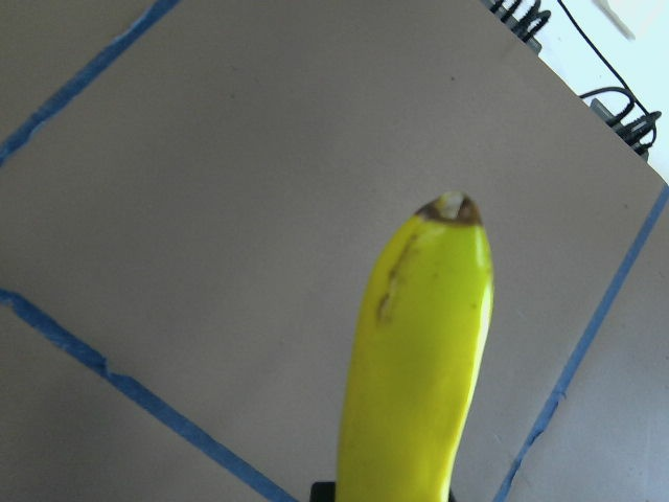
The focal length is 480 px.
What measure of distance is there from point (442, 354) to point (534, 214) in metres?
0.311

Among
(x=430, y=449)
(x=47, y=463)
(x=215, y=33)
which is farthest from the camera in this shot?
(x=215, y=33)

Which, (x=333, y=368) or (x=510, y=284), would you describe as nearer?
(x=333, y=368)

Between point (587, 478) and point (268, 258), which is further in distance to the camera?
point (587, 478)

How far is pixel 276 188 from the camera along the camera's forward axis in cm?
33.1

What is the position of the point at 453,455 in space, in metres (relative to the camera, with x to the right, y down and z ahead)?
(0.029, 0.051, 0.120)

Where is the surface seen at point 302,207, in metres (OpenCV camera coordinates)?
(-0.023, -0.029, 0.335)

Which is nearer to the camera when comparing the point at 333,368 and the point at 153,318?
the point at 153,318

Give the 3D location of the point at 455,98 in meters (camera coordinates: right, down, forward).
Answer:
(0.095, -0.120, 0.386)

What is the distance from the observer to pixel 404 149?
0.365 metres

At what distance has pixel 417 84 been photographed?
0.378 meters

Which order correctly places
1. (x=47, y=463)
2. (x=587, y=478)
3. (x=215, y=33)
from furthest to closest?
(x=587, y=478)
(x=215, y=33)
(x=47, y=463)

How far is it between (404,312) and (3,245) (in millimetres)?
264

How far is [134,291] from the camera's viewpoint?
0.968ft

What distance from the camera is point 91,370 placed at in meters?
0.281

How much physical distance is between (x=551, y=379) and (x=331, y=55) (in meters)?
0.296

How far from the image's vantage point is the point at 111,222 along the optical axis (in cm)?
29.7

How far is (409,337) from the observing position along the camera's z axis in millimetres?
116

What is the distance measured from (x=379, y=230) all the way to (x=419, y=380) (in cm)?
23.8

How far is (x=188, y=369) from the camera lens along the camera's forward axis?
0.297 m

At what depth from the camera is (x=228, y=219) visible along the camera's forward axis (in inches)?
12.55

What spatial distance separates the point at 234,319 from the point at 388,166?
0.157 m

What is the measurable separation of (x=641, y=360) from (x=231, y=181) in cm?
35.9
